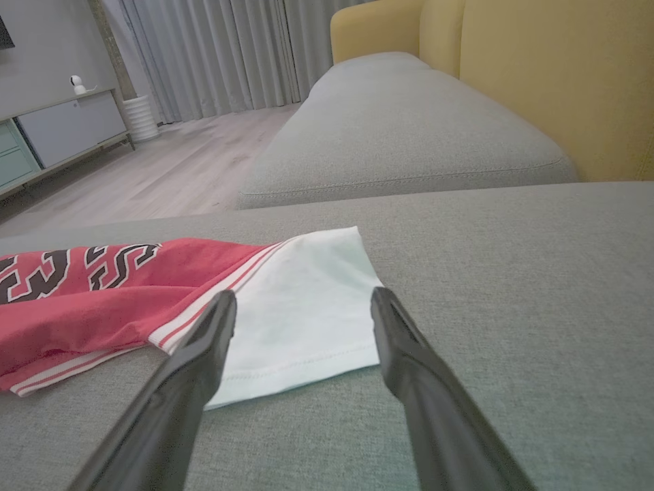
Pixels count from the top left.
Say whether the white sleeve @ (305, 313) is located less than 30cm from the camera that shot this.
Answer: yes
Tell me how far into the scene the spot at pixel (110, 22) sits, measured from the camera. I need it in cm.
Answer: 293.1cm
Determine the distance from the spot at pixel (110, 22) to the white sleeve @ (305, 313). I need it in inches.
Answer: 153.9in
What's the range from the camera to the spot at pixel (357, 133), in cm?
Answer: 64.8cm
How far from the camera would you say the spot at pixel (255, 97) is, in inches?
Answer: 138.2in
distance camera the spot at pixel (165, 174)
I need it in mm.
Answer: 1972mm
